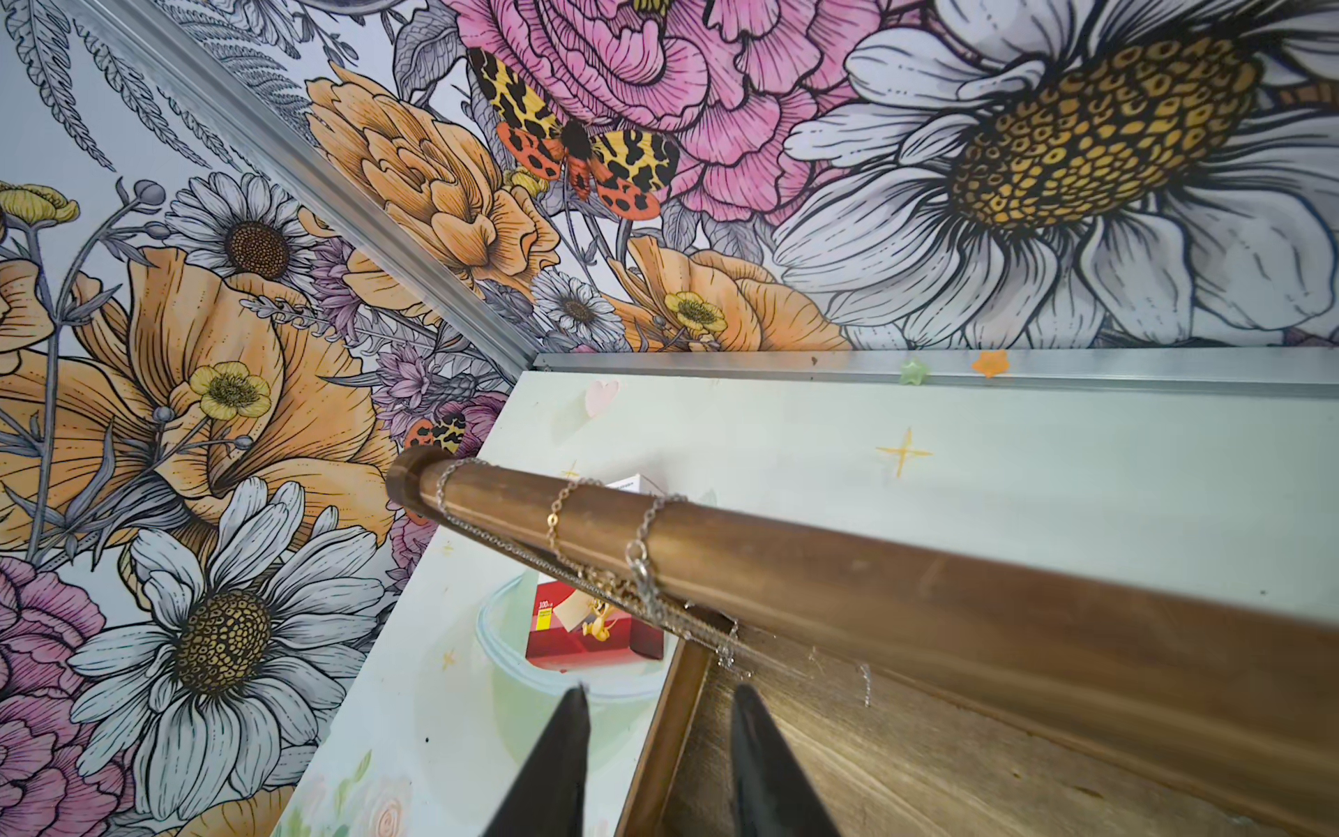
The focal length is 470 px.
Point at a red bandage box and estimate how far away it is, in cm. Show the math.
Position in the image: (583, 635)
Endpoints: (531, 622), (664, 643)
Size in the image = √((664 - 531)² + (643 - 622)²) = 135 px
Real size ≈ 11.0 cm
Distance = focal length · real size / size in the image = 470 · 11.0 / 135 = 38.3 cm
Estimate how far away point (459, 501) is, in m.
0.14
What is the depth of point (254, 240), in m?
0.50
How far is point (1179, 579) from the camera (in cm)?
22.8
